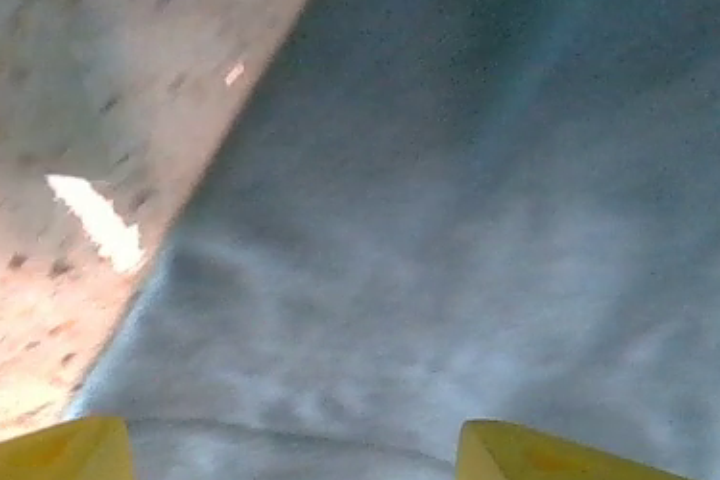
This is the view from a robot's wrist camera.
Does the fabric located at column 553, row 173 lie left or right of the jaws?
Right
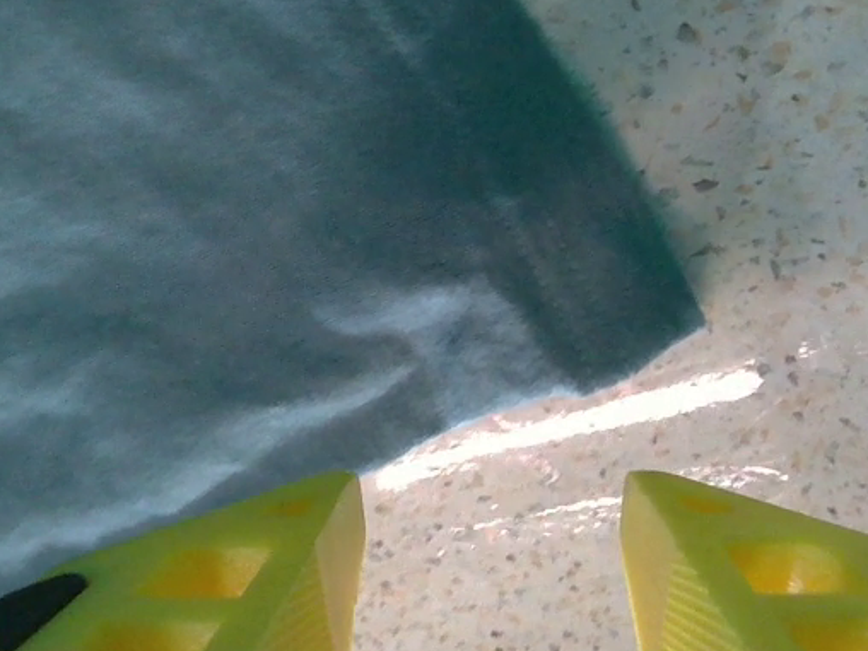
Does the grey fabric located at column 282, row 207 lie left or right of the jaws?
Left
